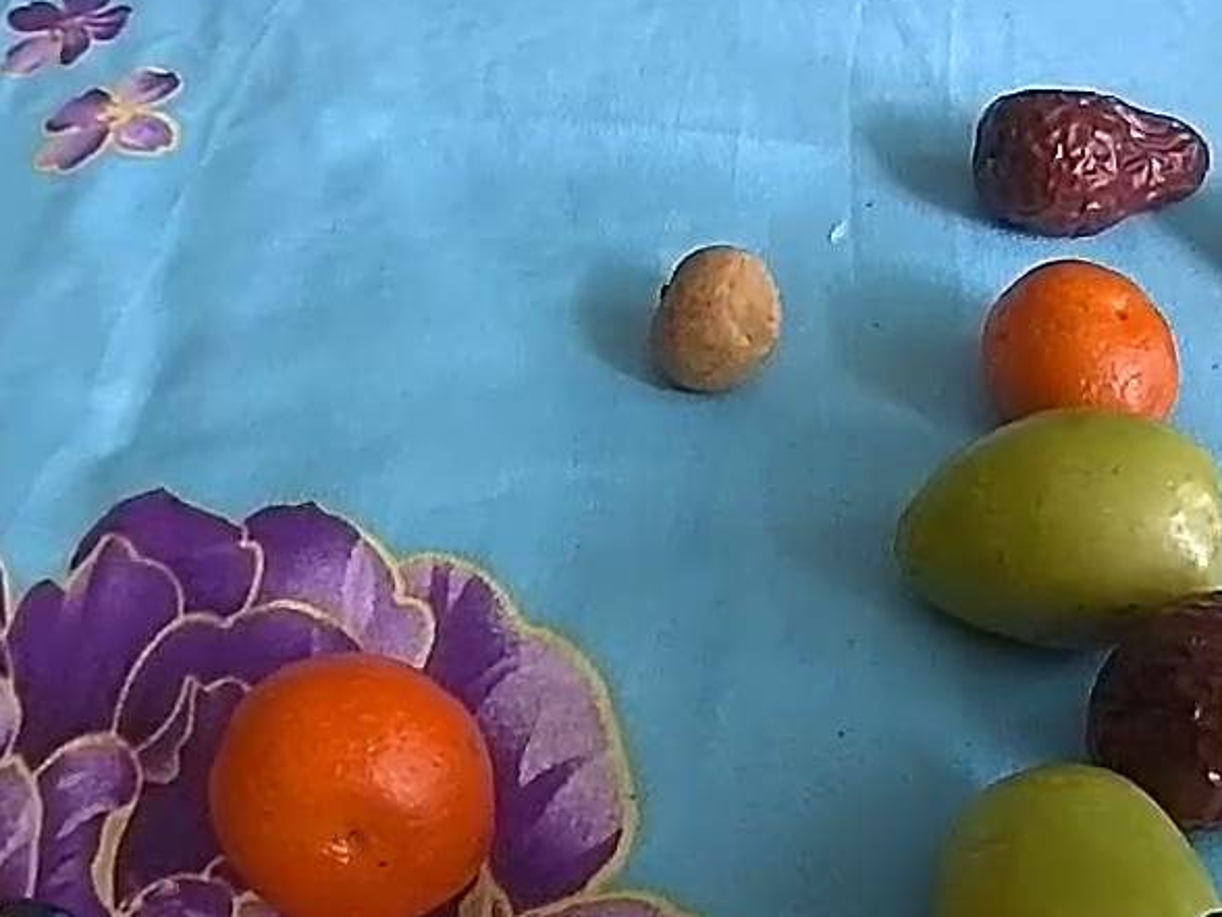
Q1. From the camera's view, which side of the tangerine @ column 354, row 793 should I push, right or left, to slide it toward the small tan round fruit @ column 718, row 315?
A1. left

Q2. If the small tan round fruit @ column 718, row 315 were nudged slightly to the right from the camera's view, would the small tan round fruit @ column 718, row 315 and the tangerine @ column 354, row 793 end up closer together or further apart?
A2. further apart

